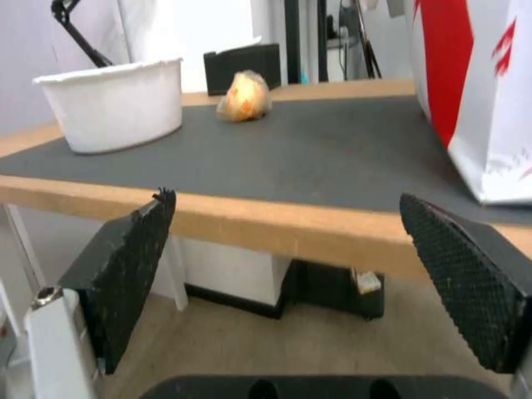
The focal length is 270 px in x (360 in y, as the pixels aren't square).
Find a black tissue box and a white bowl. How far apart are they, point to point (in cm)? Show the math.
Black tissue box: pixel (261, 59), depth ≈ 73.7 cm
White bowl: pixel (110, 108), depth ≈ 40.2 cm
Gap in the image plane ≈ 28.5 cm
Depth gap = 73.7 − 40.2 = 33.5 cm
Distance = √(gap in the image plane² + depth gap²) = √(28.5² + 33.5²) = 44.0 cm
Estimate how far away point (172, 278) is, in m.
1.371
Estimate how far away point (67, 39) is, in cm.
105.1
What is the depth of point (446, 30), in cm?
21.4
